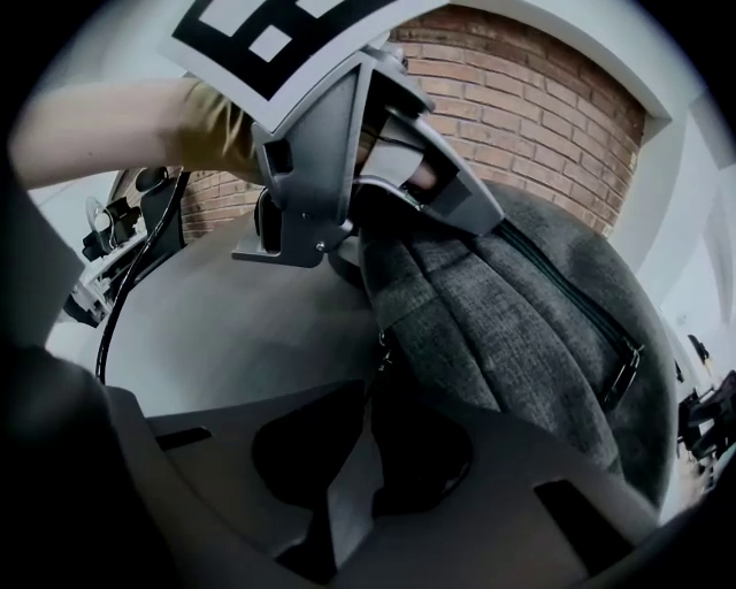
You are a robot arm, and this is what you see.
### Please give distance of the spot at pixel (243, 250) from the spot at pixel (214, 247). [centimetres] Answer in JSON.
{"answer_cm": 38.7}

### Has the spot at pixel (426, 139) got more than 2.6 cm of space between it and the camera? Answer in JSON.
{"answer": true}

### Does the spot at pixel (214, 247) sit beyond the 60 cm mark from the camera? Answer in JSON.
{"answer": false}

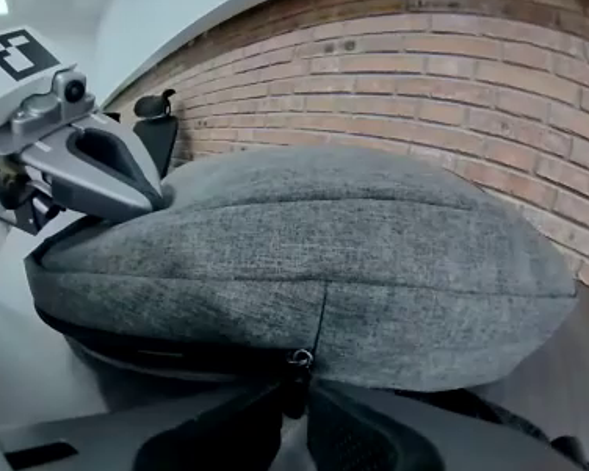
### Please give distance of the spot at pixel (375, 202) from the spot at pixel (112, 227). [centimetres] Answer in JSON.
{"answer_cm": 16.3}

### Has the spot at pixel (475, 273) got more than 20 cm of space between it and the camera? Answer in JSON.
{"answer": false}

### Does the spot at pixel (353, 196) sit beyond the 18 cm mark from the camera? Answer in JSON.
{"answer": false}

